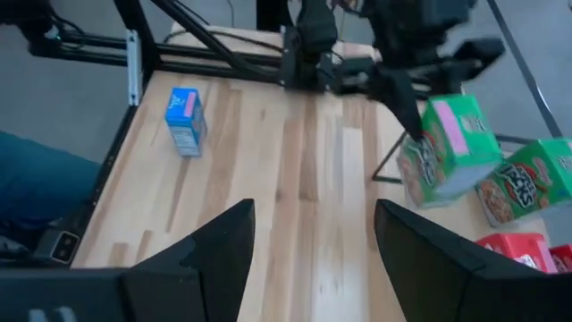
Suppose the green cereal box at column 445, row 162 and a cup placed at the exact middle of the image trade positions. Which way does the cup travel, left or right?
right
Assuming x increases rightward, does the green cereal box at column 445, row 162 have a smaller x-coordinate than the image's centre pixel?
no
